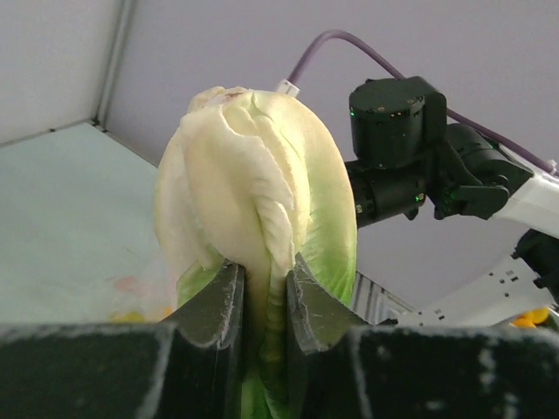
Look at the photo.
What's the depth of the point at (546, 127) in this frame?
About 65.4cm from the camera.
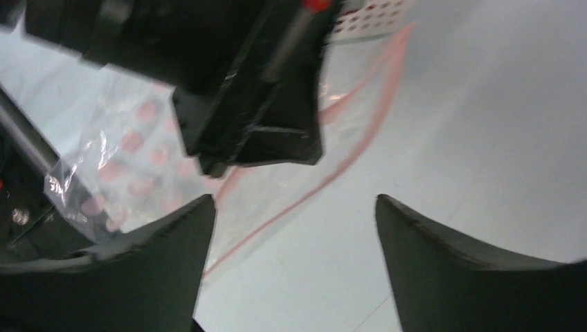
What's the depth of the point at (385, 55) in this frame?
About 35.2cm from the camera.
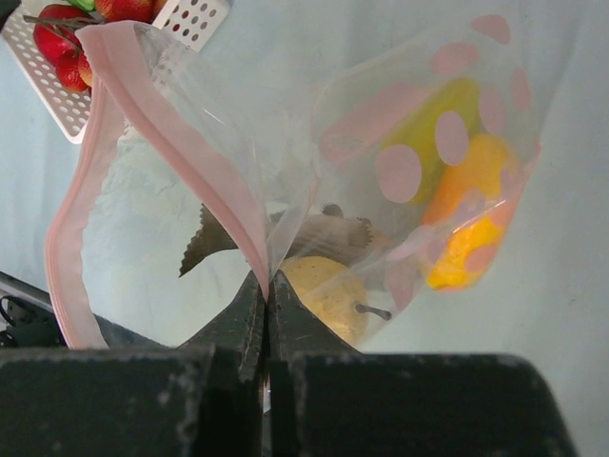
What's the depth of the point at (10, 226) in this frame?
About 58.0cm from the camera.
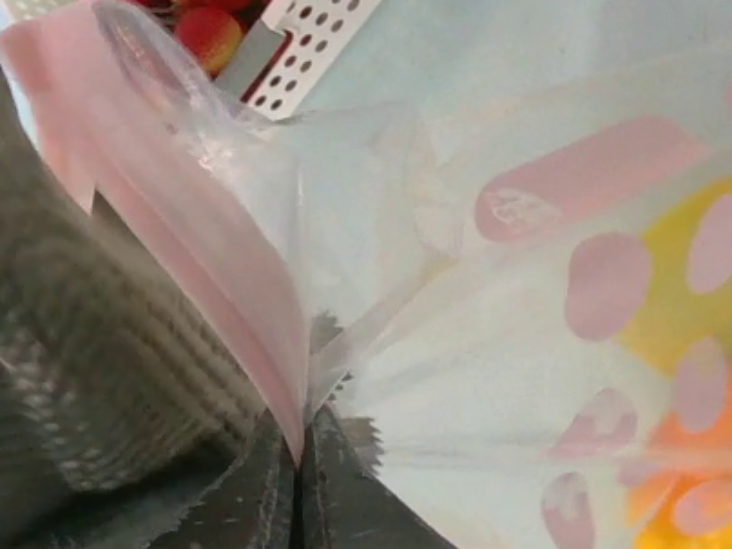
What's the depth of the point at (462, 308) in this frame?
About 38.4cm from the camera.
